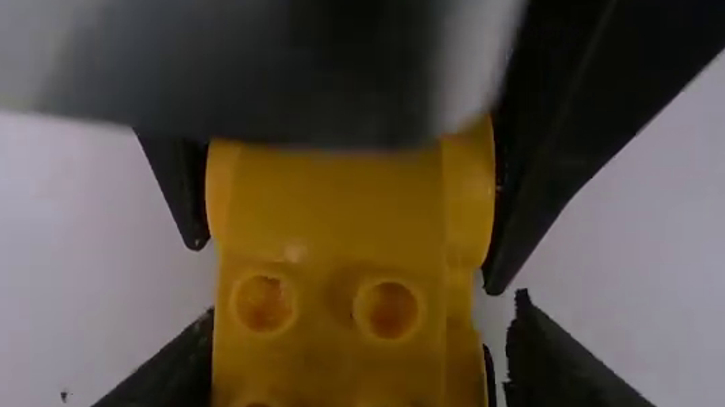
The Euclidean distance from the gripper fingertips to the curved orange-yellow plastic block @ x=349, y=357 is 0.023 m.
